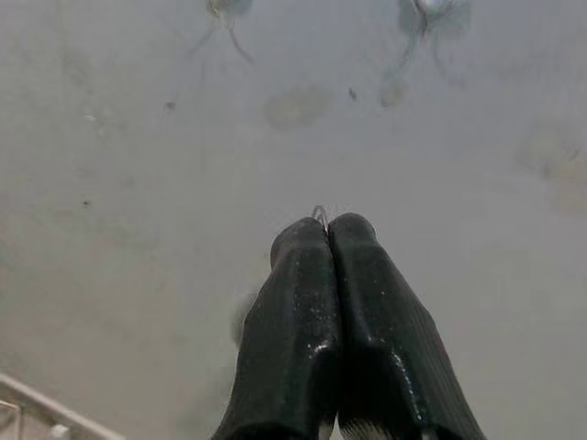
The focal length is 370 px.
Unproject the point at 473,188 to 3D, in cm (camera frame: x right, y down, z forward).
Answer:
(17.0, -2.6, 35.0)

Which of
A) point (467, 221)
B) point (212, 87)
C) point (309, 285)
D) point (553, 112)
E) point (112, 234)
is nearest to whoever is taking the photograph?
point (309, 285)

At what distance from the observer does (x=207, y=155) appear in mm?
461

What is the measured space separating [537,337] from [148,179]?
50.3cm

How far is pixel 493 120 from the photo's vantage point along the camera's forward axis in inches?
12.79

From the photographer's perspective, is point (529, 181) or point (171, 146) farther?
point (171, 146)

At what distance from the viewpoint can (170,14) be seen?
415 mm

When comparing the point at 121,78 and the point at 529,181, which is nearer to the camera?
the point at 529,181

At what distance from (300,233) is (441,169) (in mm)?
309

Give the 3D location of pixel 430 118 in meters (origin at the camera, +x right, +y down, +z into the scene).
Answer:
(0.127, -0.090, 0.344)

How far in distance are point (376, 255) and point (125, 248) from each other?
0.588 metres

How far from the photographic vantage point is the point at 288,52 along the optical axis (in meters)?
0.377

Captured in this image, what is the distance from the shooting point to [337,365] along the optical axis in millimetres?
58

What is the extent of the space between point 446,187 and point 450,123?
0.200ft

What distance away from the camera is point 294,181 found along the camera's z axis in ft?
1.390

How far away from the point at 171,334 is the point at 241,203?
289 millimetres

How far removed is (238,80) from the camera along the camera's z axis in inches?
16.10

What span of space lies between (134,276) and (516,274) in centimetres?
53.4

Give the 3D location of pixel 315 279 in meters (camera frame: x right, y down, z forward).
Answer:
(0.004, 0.011, 0.067)

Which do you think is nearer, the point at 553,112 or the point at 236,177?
the point at 553,112

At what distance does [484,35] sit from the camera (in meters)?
0.306

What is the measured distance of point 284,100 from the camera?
396 millimetres

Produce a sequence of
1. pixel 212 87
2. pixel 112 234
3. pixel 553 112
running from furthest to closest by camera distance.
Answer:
pixel 112 234, pixel 212 87, pixel 553 112
